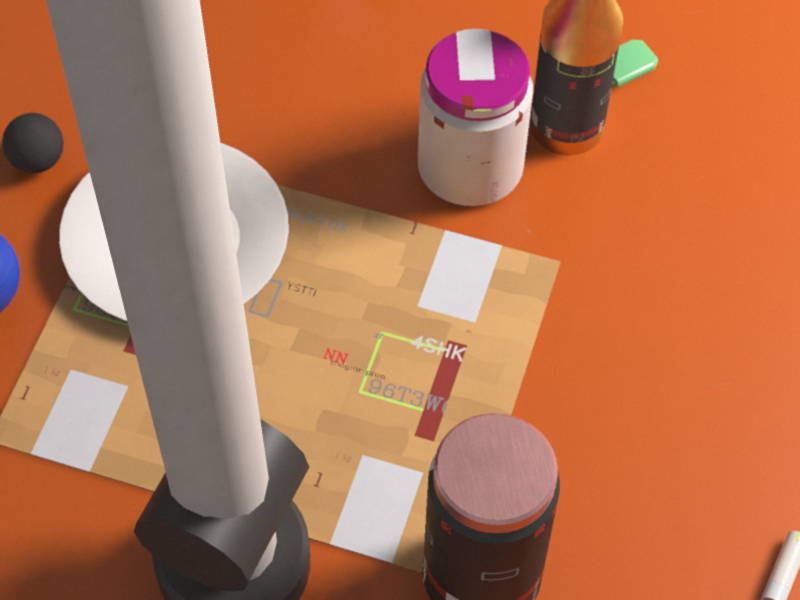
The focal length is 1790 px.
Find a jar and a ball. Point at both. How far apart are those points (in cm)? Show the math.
Jar: pixel (489, 510), depth ≈ 96.9 cm
Ball: pixel (32, 143), depth ≈ 123.9 cm
Difference in the image plane ≈ 37.6 cm
Depth difference = 123.9 − 96.9 = 27.0 cm
Distance = √(difference in the image plane² + depth difference²) = √(37.6² + 27.0²) = 46.3 cm
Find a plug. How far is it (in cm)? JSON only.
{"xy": [633, 62], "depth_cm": 132.0}
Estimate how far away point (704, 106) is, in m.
1.311
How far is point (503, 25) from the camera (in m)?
1.349
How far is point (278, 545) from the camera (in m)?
1.086
